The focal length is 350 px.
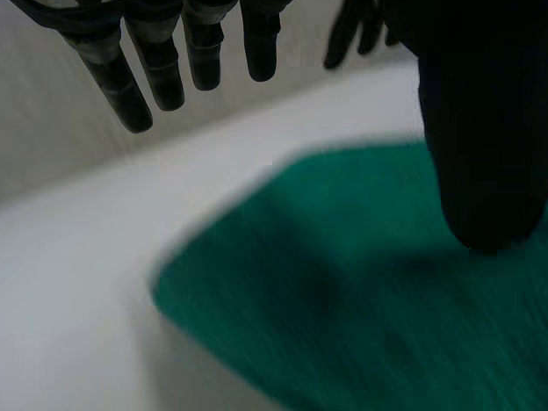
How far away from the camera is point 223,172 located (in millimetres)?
460

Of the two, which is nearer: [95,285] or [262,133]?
[95,285]

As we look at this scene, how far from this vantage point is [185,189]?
1.410ft

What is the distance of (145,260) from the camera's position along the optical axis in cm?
30.2

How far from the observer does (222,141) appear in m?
0.593

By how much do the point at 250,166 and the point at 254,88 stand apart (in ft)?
1.115

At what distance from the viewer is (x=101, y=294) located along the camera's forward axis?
27.0 centimetres

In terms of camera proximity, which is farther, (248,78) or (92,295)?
(248,78)

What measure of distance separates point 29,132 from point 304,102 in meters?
0.498

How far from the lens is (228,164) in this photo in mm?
481

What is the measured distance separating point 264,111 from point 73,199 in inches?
15.97

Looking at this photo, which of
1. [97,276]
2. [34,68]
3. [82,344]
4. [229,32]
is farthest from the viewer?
[229,32]

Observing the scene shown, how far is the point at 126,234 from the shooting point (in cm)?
34.7

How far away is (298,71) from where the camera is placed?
78.5 cm

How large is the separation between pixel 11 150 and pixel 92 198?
198mm

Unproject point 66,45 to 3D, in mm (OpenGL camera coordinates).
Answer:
(-331, 256, -547)

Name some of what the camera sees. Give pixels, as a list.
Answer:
- towel (378, 295)

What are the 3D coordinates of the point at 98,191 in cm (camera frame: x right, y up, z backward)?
(-25.6, 2.1, -50.1)
